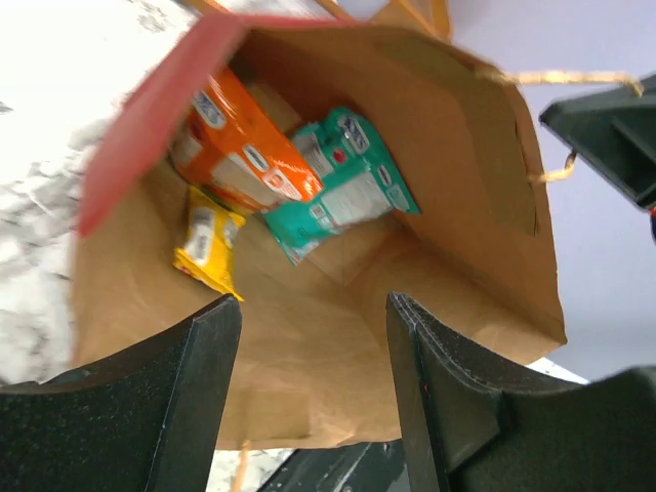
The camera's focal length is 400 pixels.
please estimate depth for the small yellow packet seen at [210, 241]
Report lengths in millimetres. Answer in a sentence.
From the viewpoint of this photo, the small yellow packet seen at [210, 241] is 335 mm away.
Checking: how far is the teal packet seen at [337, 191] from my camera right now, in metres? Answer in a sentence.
In this image, the depth of the teal packet seen at [337, 191] is roughly 0.399 m.
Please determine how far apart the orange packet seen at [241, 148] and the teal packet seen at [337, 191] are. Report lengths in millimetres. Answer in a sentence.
The orange packet seen at [241, 148] and the teal packet seen at [337, 191] are 126 mm apart.
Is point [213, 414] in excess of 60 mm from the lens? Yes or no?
yes
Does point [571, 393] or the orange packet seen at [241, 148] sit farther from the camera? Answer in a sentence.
Between point [571, 393] and the orange packet seen at [241, 148], the greater distance from the camera belongs to the orange packet seen at [241, 148].
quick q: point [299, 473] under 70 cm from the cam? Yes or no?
yes
